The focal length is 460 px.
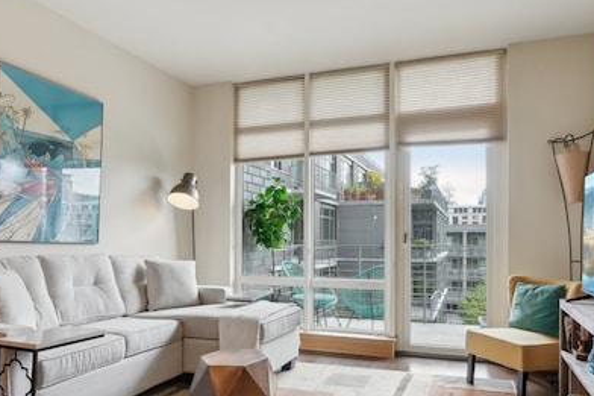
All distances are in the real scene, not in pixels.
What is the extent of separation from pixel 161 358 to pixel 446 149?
3.03 m

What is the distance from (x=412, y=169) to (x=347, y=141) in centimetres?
69

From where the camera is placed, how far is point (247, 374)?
7.78 ft

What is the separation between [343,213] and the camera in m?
4.68

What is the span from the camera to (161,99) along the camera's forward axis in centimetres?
480

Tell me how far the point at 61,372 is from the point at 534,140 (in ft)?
12.4

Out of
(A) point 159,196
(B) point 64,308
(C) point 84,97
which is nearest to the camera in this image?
(B) point 64,308

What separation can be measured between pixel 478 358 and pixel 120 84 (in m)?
3.97

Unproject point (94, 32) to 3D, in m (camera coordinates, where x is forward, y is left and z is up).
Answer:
(3.99, 1.64, 1.33)

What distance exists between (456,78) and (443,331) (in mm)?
2322

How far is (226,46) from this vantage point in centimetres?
421

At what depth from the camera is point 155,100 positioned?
4708mm

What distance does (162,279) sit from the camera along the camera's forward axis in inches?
152

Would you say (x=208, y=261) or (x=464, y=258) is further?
(x=208, y=261)

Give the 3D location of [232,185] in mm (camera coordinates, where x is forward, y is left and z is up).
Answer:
(5053, 684, 116)

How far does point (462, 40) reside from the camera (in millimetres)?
3964

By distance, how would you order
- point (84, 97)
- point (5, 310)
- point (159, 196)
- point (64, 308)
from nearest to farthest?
point (5, 310), point (64, 308), point (84, 97), point (159, 196)

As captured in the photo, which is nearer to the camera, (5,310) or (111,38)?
(5,310)

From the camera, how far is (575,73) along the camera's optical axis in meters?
3.80

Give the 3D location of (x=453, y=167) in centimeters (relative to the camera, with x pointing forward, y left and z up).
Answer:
(430, -146, 27)

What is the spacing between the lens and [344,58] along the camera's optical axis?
4.43m

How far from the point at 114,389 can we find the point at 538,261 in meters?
3.30

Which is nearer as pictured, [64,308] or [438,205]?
[64,308]
